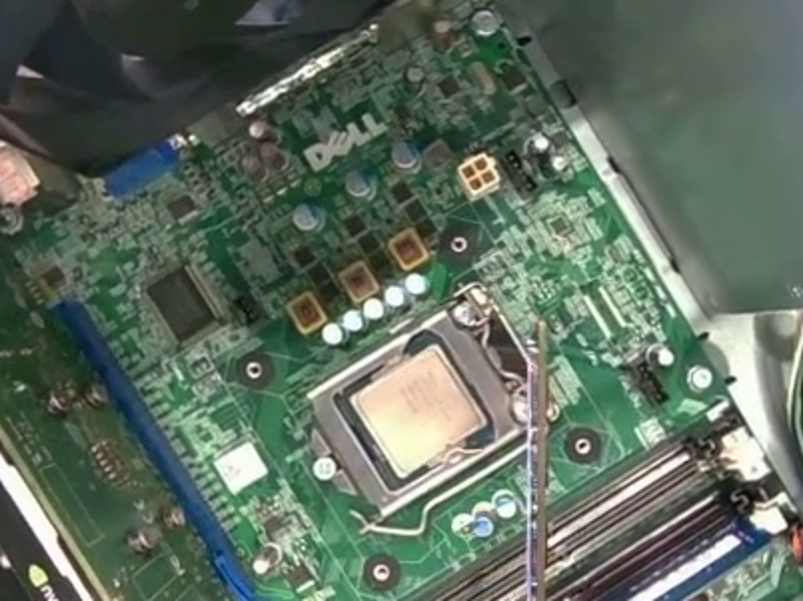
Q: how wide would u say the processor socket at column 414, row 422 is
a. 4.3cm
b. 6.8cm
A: b
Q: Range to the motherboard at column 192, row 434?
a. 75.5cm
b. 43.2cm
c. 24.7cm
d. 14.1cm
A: c
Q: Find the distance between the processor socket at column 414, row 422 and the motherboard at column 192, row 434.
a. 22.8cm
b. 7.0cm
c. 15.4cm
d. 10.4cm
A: b
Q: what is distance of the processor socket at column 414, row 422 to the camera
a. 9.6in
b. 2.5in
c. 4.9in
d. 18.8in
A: a
